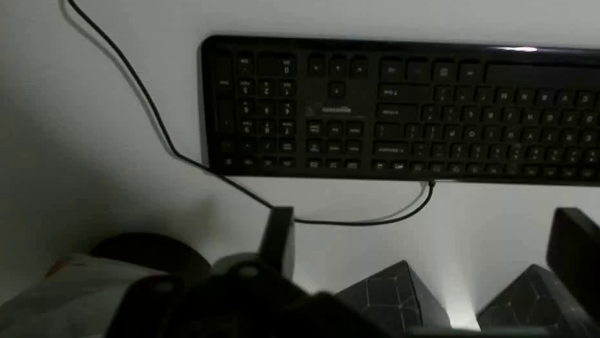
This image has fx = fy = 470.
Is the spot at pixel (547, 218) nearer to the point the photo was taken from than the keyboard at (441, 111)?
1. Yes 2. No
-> 2
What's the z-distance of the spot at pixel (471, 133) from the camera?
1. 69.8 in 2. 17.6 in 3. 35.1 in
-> 2
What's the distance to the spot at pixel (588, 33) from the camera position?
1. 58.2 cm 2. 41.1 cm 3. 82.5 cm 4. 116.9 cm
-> 2
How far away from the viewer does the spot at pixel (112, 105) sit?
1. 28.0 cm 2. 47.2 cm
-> 2
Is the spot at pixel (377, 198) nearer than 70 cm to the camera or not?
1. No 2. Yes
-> 2
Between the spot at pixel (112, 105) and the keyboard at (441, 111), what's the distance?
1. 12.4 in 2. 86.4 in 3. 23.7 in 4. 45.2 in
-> 1
